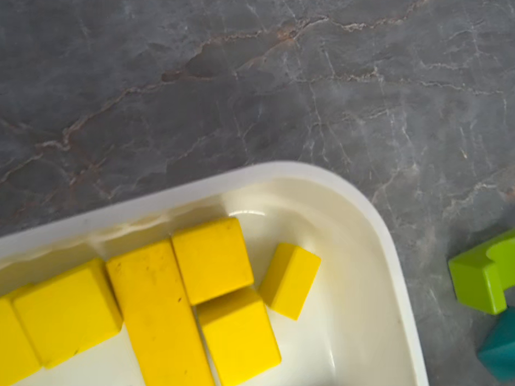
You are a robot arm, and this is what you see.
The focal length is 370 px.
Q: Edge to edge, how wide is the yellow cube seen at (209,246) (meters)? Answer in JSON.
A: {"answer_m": 0.030}
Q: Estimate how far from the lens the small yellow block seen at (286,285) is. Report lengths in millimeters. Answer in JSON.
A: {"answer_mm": 174}
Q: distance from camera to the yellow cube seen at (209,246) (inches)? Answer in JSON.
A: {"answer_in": 6.4}
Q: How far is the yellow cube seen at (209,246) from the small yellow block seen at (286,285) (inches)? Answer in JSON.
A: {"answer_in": 1.6}
